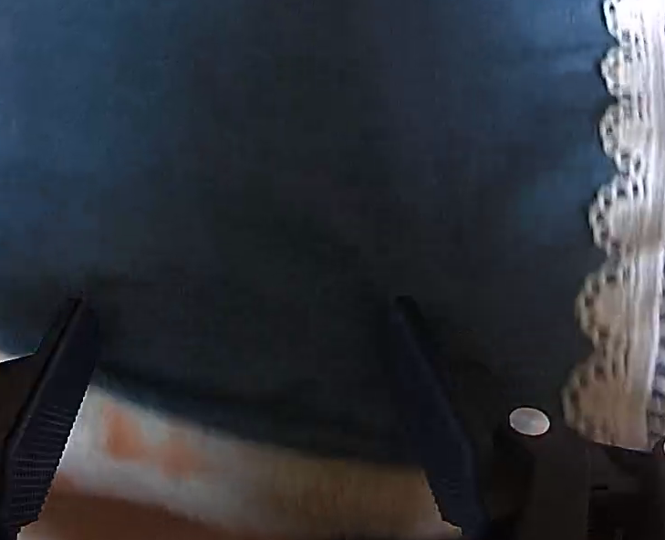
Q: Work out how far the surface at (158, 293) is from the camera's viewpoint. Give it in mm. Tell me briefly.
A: From the lens, the surface at (158, 293) is about 116 mm away.
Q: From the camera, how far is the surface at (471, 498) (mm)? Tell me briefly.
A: The depth of the surface at (471, 498) is 74 mm.
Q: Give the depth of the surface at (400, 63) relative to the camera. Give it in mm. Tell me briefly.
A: Looking through the camera, the surface at (400, 63) is about 131 mm away.
